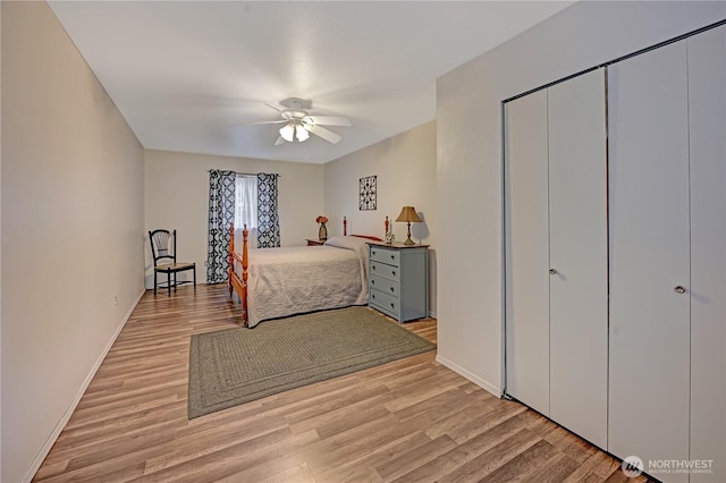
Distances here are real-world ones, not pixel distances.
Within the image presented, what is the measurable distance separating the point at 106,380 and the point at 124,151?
8.56 ft

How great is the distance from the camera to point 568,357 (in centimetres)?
183

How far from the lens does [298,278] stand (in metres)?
3.91

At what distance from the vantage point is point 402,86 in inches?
112

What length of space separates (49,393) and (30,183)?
1086 mm

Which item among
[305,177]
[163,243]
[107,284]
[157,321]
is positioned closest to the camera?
[107,284]

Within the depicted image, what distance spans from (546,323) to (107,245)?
11.8ft

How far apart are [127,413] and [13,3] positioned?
217cm

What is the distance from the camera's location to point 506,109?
83.9 inches

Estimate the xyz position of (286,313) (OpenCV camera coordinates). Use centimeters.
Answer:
(-91, 86, 385)

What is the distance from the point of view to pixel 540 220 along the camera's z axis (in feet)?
6.38

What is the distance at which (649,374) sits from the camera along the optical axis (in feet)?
4.92

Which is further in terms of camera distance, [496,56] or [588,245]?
[496,56]

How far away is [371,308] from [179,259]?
12.1 feet

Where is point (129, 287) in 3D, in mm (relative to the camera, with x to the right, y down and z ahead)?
(-2881, 568, 3982)

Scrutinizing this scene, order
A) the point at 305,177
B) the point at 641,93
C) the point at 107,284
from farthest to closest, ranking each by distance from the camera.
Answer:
the point at 305,177, the point at 107,284, the point at 641,93

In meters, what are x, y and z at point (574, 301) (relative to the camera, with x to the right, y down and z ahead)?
(1.18, 0.33, 1.79)

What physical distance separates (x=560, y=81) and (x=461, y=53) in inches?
29.4

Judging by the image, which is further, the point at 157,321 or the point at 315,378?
the point at 157,321

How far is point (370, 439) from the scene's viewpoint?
176cm

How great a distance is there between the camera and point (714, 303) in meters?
1.30

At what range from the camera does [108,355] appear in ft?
9.11
